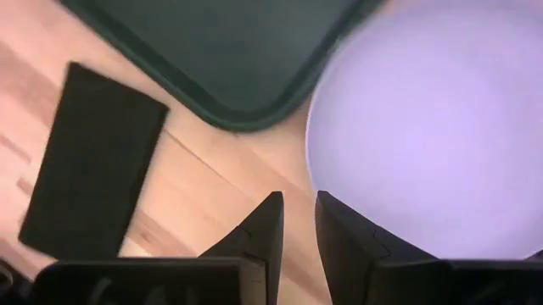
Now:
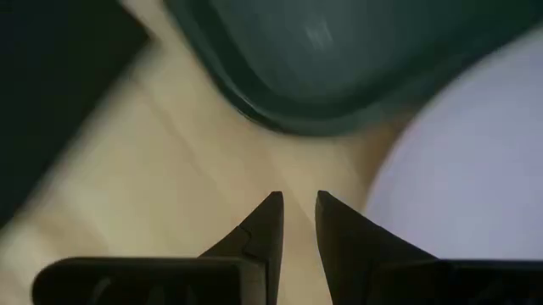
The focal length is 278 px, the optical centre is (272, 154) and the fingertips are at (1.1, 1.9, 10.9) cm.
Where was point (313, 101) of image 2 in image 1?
[262, 106]
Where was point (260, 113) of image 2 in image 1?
[231, 125]
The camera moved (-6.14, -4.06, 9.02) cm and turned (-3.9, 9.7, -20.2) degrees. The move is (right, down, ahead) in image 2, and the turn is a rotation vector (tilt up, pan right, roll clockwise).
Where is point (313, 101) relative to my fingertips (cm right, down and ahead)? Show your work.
In image 1: (262, 106)
Lens distortion: small
With the camera's turn undone = (262, 106) rotated by (3.9, -9.7, 20.2) degrees = (236, 77)
Disparity in x = 236 − 313 = -77 px
Pixels from centre = 236 − 272 = -36 px
Depth = (focal length × move right − pixels from centre × move ahead) ÷ disparity = (278 × (-6.14) − (-36) × 9.02) ÷ (-77) = (-1706.92 − (-324.72)) ÷ (-77) = -1382.2 ÷ (-77) = 18.0 cm
Right of the camera = (x − centre x) × depth ÷ focal length = (313 − 272) × 18.0 ÷ 278 = 2.7 cm
Down from the camera = (y − centre y) × depth ÷ focal length = (101 − 154) × 18.0 ÷ 278 = -3.4 cm
From the fingertips = (right, down, depth) − fingertips = (2.7, -3.4, 18.0) − (1.1, 1.9, 10.9) = (1.6, -5.3, 7.1) cm
Between the fingers? no
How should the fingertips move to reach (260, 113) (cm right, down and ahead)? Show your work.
In image 1: (231, 125)
Lens distortion: small
With the camera's turn undone = (231, 125) rotated by (3.9, -9.7, 20.2) degrees = (198, 83)
Disparity in x = 198 − 260 = -62 px
Pixels from centre = 198 − 272 = -74 px
Depth = (focal length × move right − pixels from centre × move ahead) ÷ disparity = (278 × (-6.14) − (-74) × 9.02) ÷ (-62) = (-1706.92 − (-667.48)) ÷ (-62) = -1039.44 ÷ (-62) = 16.8 cm
Right of the camera = (x − centre x) × depth ÷ focal length = (260 − 272) × 16.8 ÷ 278 = -0.7 cm
Down from the camera = (y − centre y) × depth ÷ focal length = (113 − 154) × 16.8 ÷ 278 = -2.5 cm
From the fingertips = (right, down, depth) − fingertips = (-0.7, -2.5, 16.8) − (1.1, 1.9, 10.9) = (-1.8, -4.4, 5.9) cm
Between the fingers? no
